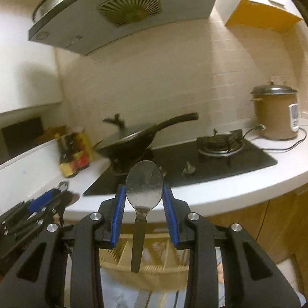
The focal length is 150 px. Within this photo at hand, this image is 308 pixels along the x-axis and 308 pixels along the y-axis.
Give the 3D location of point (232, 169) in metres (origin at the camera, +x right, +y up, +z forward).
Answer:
(0.251, -0.048, 0.419)

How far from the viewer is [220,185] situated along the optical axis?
0.372m

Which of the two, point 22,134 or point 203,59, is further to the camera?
point 22,134

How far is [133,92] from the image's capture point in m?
0.831

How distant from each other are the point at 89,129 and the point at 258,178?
1005 millimetres

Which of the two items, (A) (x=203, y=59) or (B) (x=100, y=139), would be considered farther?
(B) (x=100, y=139)

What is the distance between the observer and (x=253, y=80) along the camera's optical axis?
677 millimetres

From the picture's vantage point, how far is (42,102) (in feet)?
2.262

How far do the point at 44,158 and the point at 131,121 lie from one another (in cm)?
58.8

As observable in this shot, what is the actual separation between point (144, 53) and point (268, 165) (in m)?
0.851

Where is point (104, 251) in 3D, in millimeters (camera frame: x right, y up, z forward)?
(-98, -201, 237)

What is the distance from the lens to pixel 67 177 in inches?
30.08

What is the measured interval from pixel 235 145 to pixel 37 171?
3.236 feet

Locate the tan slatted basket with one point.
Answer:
(145,265)

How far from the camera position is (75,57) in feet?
2.534

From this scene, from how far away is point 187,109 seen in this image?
2.699 ft

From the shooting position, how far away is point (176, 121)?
49.9 cm

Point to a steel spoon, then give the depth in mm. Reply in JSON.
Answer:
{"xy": [144, 186], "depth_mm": 121}

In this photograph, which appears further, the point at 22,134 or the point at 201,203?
the point at 22,134
